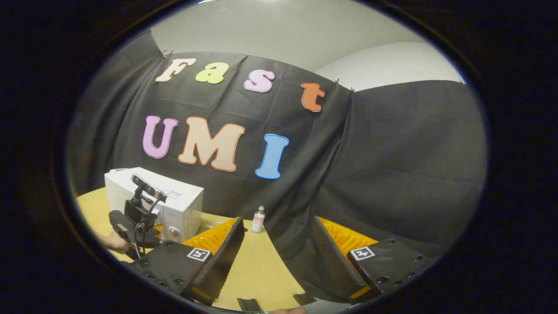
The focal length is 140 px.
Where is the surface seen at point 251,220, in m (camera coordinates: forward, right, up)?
(0.825, -0.190, -0.454)

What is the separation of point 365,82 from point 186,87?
156.1 cm

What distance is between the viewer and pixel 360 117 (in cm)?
80.3

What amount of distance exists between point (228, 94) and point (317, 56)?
6.373 feet

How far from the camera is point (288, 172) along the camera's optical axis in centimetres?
88.9

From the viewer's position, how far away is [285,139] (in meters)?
0.867

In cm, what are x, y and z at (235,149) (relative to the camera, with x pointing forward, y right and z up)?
(78.5, -26.3, 6.6)

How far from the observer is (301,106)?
883 mm

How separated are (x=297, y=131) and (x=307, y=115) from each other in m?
0.157

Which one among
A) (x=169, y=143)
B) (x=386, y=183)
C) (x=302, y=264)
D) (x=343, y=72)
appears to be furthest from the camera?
(x=343, y=72)

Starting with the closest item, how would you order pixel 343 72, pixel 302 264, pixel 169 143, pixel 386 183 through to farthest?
pixel 386 183, pixel 169 143, pixel 302 264, pixel 343 72

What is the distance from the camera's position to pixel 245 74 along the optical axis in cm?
79.6

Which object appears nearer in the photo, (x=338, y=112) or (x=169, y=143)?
(x=169, y=143)

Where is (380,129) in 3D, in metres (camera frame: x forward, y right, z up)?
(0.647, 0.584, 0.199)

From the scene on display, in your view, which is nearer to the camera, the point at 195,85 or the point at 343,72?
the point at 195,85

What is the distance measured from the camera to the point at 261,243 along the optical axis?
59.9 cm

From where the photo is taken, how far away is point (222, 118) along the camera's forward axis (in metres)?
0.757

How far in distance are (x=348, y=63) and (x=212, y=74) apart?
172.0 cm

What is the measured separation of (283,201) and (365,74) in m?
1.613

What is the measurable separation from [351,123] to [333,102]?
0.757 feet

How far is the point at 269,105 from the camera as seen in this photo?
83.7cm

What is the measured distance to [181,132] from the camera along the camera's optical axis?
680mm
